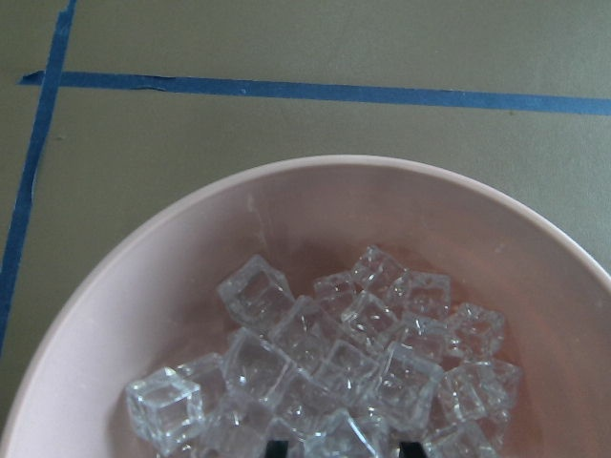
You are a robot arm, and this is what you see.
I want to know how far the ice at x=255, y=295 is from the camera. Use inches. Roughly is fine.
7 inches.

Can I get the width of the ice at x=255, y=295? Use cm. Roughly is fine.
3 centimeters.

